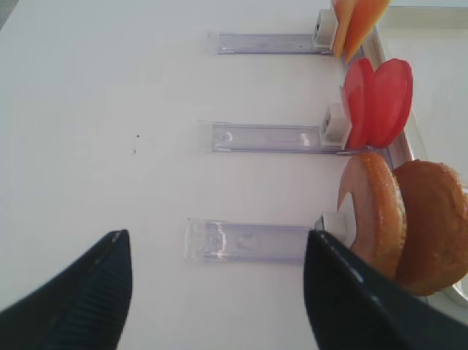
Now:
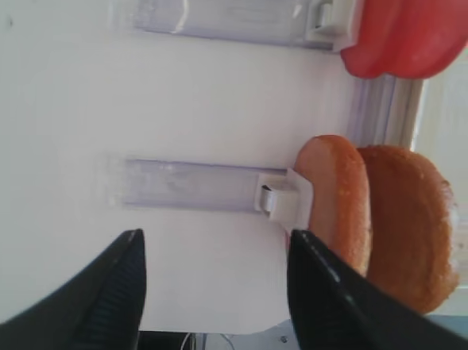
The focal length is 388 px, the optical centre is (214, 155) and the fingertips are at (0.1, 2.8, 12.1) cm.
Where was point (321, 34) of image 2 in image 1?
[331, 141]
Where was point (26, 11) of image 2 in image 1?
[146, 145]
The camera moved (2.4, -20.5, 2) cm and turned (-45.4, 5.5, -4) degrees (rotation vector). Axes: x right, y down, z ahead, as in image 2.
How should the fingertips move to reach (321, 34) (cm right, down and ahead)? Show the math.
In image 1: (331, 141)
Lens distortion: small
Corrected for the turn = (331, 141) rotated by (45.4, -5.5, 4) degrees = (348, -246)
Shift in y = -246 - 34 = -280 px
Pixels from centre = -246 - 155 = -401 px
Depth = (focal length × move down - pixels from centre × move ahead) / shift = (388 × (-20.5) - (-401) × 2) / (-280) = (-7954 - (-802)) / (-280) = -7152 / (-280) = 25.5 cm
Right of the camera = (x - centre x) × depth / focal length = (321 - 214) × 25.5 / 388 = 7.0 cm
Down from the camera = (y - centre y) × depth / focal length = (34 - 155) × 25.5 / 388 = -8.0 cm
From the fingertips = (right, down, depth) - fingertips = (7.0, -8.0, 25.5) - (0.1, 2.8, 12.1) = (6.9, -10.8, 13.4) cm
Between the fingers? no
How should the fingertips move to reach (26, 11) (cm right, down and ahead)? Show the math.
In image 1: (146, 145)
Lens distortion: small
Corrected for the turn = (146, 145) rotated by (45.4, -5.5, 4) degrees = (78, -278)
Shift in y = -278 - 11 = -289 px
Pixels from centre = -278 - 155 = -433 px
Depth = (focal length × move down - pixels from centre × move ahead) / shift = (388 × (-20.5) - (-433) × 2) / (-289) = (-7954 - (-866)) / (-289) = -7088 / (-289) = 24.5 cm
Right of the camera ≈ -11.7 cm
Down from the camera ≈ -9.0 cm
From the fingertips = (right, down, depth) - fingertips = (-11.7, -9.0, 24.5) - (0.1, 2.8, 12.1) = (-11.8, -11.8, 12.4) cm
Between the fingers? no
